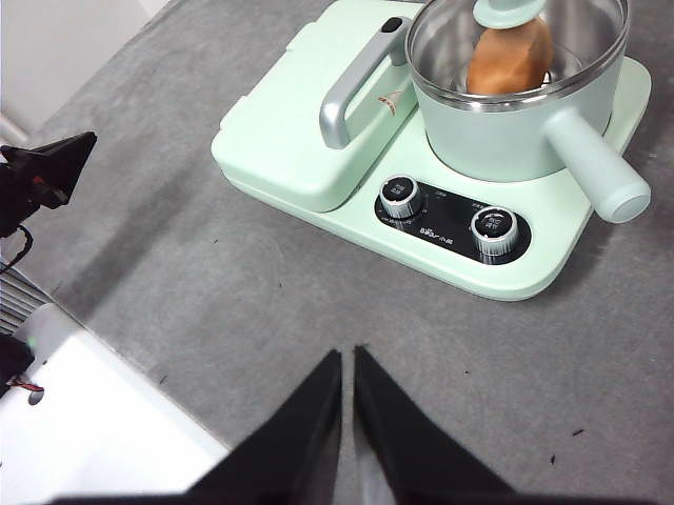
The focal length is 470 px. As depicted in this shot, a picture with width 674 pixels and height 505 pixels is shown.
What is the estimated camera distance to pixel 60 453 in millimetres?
450

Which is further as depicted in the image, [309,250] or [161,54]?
[161,54]

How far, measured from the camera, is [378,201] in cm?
41.7

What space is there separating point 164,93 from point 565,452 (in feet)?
2.297

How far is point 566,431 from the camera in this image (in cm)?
33.5

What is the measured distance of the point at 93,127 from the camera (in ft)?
2.426

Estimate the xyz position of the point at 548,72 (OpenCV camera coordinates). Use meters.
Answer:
(0.159, -0.140, 0.374)

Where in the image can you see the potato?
[508, 58]

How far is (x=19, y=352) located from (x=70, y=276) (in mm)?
104

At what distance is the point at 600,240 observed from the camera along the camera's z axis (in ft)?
1.308

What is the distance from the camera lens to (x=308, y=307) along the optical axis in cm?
45.2

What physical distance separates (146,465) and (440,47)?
0.434m

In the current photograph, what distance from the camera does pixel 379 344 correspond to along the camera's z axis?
1.347ft

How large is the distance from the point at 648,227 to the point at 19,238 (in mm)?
737

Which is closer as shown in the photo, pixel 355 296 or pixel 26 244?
pixel 355 296

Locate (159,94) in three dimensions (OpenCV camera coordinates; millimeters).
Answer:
(-286, -241, 733)

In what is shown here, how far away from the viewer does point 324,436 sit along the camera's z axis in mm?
89
